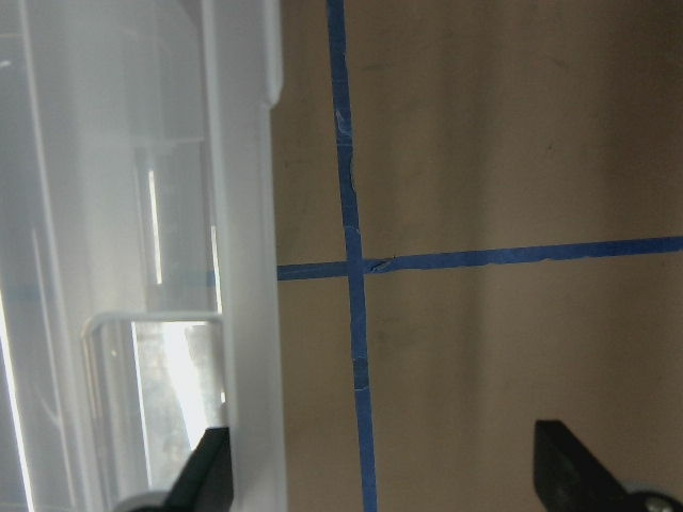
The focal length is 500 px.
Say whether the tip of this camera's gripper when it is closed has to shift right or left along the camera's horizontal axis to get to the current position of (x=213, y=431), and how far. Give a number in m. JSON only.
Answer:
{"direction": "left", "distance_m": 0.049}

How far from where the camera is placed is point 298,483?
1.135 ft

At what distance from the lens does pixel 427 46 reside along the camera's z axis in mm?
288

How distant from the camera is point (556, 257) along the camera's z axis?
31.5cm

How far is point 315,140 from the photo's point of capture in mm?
298

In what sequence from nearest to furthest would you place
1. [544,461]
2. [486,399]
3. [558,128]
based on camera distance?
1. [544,461]
2. [558,128]
3. [486,399]

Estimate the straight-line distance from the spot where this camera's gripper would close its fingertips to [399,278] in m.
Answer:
0.16

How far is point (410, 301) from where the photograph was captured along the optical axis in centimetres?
32.0

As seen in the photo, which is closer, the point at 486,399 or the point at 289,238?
the point at 289,238

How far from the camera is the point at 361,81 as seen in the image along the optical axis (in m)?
0.29

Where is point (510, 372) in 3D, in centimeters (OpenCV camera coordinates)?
(11.2, 7.7, 33.1)

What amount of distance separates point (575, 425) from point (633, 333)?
0.241ft

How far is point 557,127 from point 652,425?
0.21 meters

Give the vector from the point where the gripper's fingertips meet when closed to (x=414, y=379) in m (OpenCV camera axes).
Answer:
(0.036, 0.024, 0.171)

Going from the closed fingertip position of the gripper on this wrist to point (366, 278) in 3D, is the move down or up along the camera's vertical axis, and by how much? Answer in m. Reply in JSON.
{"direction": "up", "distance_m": 0.044}

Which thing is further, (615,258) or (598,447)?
(598,447)

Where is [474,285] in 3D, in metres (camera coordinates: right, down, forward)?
(0.084, 0.018, 0.318)

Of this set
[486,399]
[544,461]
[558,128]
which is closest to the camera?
[544,461]

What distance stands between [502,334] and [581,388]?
68 mm

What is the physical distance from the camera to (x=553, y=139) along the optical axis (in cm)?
30.0

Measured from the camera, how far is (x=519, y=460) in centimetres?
34.4

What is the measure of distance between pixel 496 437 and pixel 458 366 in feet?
0.20

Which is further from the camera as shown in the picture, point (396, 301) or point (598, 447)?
point (598, 447)

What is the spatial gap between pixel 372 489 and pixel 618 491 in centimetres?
26.5

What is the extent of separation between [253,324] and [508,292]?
0.22 m

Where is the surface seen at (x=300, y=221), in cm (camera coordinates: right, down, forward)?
(-2.6, -2.3, 30.8)

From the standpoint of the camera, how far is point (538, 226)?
1.018 feet
